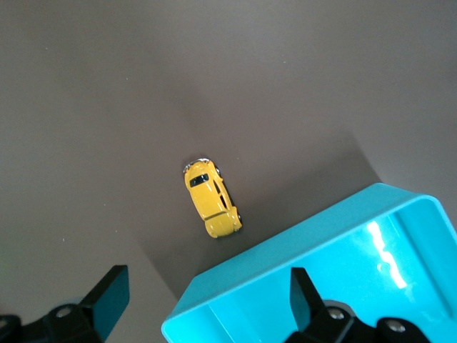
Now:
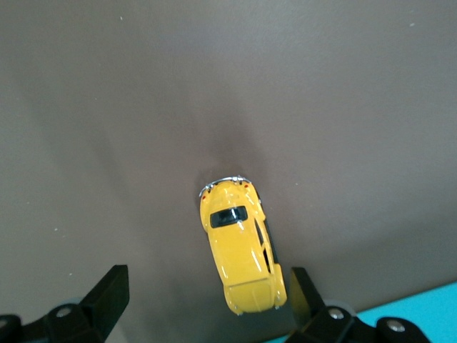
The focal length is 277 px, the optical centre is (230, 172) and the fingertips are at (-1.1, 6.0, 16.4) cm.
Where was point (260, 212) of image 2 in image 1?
[217, 176]
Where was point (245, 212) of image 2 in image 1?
[207, 176]
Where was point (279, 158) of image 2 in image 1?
[225, 144]
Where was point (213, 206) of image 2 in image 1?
[191, 176]
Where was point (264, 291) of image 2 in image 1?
[226, 220]
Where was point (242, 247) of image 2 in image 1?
[208, 196]
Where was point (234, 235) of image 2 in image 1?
[203, 190]
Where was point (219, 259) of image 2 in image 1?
[198, 205]
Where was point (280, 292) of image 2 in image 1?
[236, 222]
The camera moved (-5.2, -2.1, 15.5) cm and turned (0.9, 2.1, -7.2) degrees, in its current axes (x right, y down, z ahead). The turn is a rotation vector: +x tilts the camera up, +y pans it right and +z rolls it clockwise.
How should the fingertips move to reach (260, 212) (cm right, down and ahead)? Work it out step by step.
Same point in image 1: (217, 176)
Lens distortion: small
Corrected for the turn = (217, 176) rotated by (-0.9, -2.1, 7.2) degrees = (206, 178)
Parallax in x = 206 − 260 = -54 px
Pixels from centre = 206 − 230 = -24 px
Depth = (focal length × move right − pixels from centre × move ahead) / parallax = (277 × (-5.2) − (-24) × 15.5) / (-54) = (-1440.4 − (-372)) / (-54) = -1068.4 / (-54) = 19.8 cm
Right of the camera = (x − centre x) × depth / focal length = (260 − 230) × 19.8 / 277 = 2.1 cm
Down from the camera = (y − centre y) × depth / focal length = (212 − 172) × 19.8 / 277 = 2.9 cm
Offset = (right, down, depth) − fingertips = (2.1, 2.9, 19.8) − (-1.1, 6.0, 16.4) = (3.2, -3.1, 3.4) cm
Between the fingers? no
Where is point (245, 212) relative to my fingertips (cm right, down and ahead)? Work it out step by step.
Same point in image 1: (207, 176)
Lens distortion: small
Corrected for the turn = (207, 176) rotated by (-0.9, -2.1, 7.2) degrees = (196, 177)
Parallax in x = 196 − 245 = -49 px
Pixels from centre = 196 − 230 = -34 px
Depth = (focal length × move right − pixels from centre × move ahead) / parallax = (277 × (-5.2) − (-34) × 15.5) / (-49) = (-1440.4 − (-527)) / (-49) = -913.4 / (-49) = 18.6 cm
Right of the camera = (x − centre x) × depth / focal length = (245 − 230) × 18.6 / 277 = 1.0 cm
Down from the camera = (y − centre y) × depth / focal length = (212 − 172) × 18.6 / 277 = 2.7 cm
Offset = (right, down, depth) − fingertips = (1.0, 2.7, 18.6) − (-1.1, 6.0, 16.4) = (2.1, -3.3, 2.2) cm
Between the fingers? no
